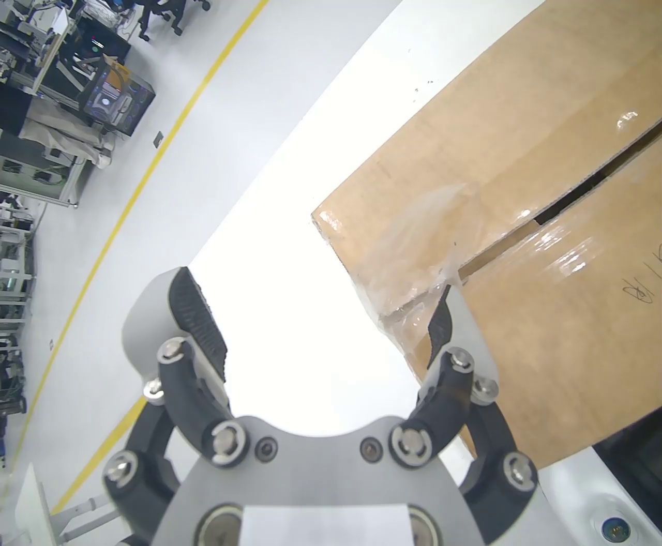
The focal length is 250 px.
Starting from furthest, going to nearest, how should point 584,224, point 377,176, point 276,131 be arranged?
point 276,131 > point 377,176 > point 584,224

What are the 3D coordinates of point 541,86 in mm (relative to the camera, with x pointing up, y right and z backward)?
(126, 146, -149)

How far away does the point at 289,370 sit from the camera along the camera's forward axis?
1.353 feet

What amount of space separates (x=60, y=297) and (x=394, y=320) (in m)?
3.820

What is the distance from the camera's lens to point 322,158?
1.390ft

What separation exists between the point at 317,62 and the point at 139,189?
5.529 feet

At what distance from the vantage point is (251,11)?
1588 mm

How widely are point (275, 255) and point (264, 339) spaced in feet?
0.507

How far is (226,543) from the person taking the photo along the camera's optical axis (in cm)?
4.6

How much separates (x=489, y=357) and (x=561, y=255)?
101 millimetres

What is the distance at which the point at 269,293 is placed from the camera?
449mm

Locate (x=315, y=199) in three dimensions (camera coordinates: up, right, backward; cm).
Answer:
(13.0, -1.1, -42.2)

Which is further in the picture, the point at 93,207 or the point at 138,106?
the point at 93,207

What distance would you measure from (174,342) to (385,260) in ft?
0.487

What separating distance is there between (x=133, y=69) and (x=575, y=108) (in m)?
3.752

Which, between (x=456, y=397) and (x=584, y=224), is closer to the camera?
(x=456, y=397)

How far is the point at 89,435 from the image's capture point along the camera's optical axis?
1.959 m

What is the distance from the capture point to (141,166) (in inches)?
78.25

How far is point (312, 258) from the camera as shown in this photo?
41.5 centimetres

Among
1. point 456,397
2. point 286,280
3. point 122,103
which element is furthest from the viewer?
point 122,103

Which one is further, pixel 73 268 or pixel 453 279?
pixel 73 268

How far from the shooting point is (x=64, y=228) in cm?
272.9

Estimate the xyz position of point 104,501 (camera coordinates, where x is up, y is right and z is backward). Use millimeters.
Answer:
(-1176, -1135, -1136)
